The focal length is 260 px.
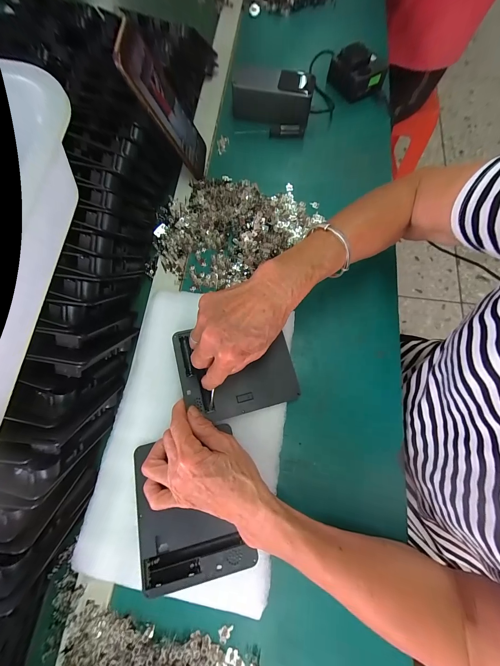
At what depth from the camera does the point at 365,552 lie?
241 mm

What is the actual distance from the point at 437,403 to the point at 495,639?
183mm

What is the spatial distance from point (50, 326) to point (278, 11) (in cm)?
75.7

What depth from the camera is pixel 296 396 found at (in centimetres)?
31.8

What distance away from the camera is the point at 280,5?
21.00 inches

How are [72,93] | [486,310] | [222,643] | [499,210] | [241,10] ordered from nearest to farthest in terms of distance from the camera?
[499,210] → [486,310] → [222,643] → [72,93] → [241,10]

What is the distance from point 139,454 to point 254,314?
209 millimetres

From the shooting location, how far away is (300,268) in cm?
25.4

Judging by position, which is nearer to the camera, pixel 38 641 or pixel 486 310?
pixel 486 310

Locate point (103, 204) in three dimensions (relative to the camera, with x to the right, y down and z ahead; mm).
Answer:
(-170, -150, 307)

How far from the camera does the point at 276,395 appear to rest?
12.37 inches

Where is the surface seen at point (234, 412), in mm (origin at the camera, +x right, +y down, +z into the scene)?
(-18, 92, 303)

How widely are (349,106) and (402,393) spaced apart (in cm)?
49.9

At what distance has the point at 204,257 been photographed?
38.0 centimetres

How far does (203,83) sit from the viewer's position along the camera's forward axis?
1.542 feet

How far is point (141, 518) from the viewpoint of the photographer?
275 mm

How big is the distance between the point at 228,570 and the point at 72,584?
0.170 metres

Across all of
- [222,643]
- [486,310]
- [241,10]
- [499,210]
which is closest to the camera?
[499,210]

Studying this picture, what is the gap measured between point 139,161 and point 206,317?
0.252m

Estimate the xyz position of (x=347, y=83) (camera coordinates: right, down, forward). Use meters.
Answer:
(0.170, -0.434, 0.459)

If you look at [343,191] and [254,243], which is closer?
[254,243]

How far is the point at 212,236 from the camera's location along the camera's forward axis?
383mm

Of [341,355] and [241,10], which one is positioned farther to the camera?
[241,10]
